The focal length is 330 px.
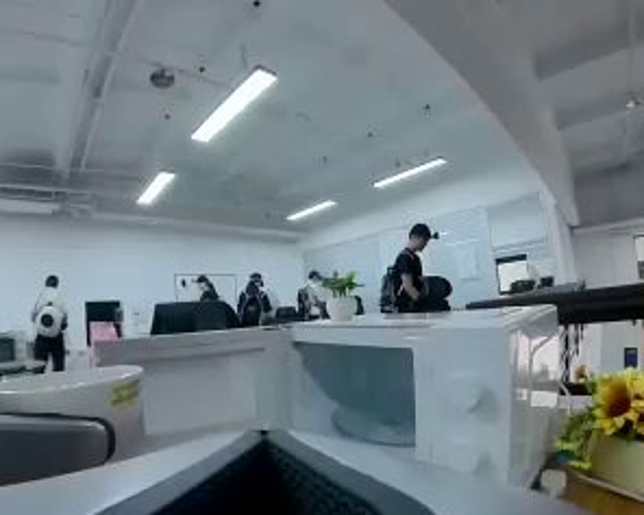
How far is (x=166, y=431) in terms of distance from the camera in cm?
51.5

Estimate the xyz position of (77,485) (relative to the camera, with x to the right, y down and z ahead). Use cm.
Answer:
(-5.8, 5.7, 5.7)

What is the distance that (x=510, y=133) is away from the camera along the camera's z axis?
238.9cm

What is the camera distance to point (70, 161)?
3.442 metres

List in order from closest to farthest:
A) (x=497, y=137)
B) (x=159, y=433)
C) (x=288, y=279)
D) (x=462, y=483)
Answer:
(x=462, y=483) < (x=159, y=433) < (x=497, y=137) < (x=288, y=279)

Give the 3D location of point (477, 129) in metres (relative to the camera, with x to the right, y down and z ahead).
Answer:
(2.206, -1.786, 4.340)

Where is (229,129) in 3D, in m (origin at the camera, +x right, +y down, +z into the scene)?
(-1.096, -1.573, 3.749)

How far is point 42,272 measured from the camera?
143.00 inches

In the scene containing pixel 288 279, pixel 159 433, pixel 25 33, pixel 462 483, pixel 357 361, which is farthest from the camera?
pixel 288 279

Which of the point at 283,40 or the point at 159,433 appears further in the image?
the point at 283,40

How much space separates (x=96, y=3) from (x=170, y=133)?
6.329 ft

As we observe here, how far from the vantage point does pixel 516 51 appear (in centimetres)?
289.2

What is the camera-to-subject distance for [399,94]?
358.6 centimetres

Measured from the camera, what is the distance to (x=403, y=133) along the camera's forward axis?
14.344 feet

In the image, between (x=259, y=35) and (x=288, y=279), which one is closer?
(x=259, y=35)

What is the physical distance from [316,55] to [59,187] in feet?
12.262

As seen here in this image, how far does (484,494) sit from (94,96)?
3.790m

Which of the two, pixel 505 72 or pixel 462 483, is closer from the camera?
pixel 462 483

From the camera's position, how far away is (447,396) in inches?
13.84

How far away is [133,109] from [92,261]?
2378mm

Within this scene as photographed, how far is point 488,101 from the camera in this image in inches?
76.19

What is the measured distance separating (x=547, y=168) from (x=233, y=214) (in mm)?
4520

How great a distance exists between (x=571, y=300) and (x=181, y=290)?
4.888 m
